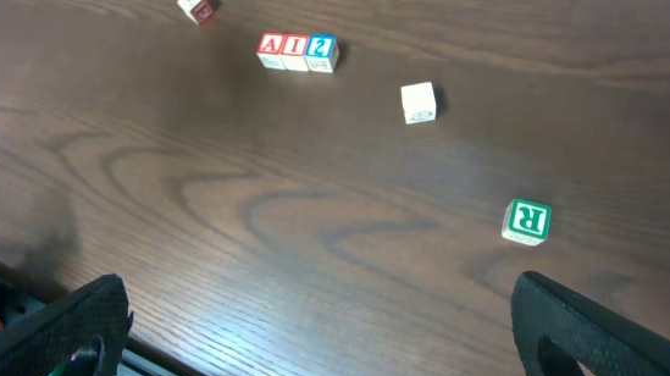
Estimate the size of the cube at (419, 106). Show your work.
Actual size ≈ 3.7 cm
Edges: (416, 85), (422, 121)
Size in pixels = √((422 − 416)² + (121 − 85)²) = 36 px
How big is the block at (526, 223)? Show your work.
Actual size ≈ 3.5 cm
Edges: (522, 242), (531, 202)
Size in pixels = √((531 − 522)² + (242 − 202)²) = 41 px
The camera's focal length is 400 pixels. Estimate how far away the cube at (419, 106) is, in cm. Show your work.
Distance = focal length × actual size / size in pixels = 400 × 3.7 / 36 = 41.1 cm
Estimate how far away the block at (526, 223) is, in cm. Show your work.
Distance = focal length × actual size / size in pixels = 400 × 3.5 / 41 = 34.1 cm
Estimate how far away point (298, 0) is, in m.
0.522
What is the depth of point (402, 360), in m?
0.341
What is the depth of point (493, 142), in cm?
39.2
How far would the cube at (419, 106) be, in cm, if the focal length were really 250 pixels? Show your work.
Distance = focal length × actual size / size in pixels = 250 × 3.7 / 36 = 25.7 cm
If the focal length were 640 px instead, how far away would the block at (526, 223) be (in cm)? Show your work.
Distance = focal length × actual size / size in pixels = 640 × 3.5 / 41 = 54.6 cm
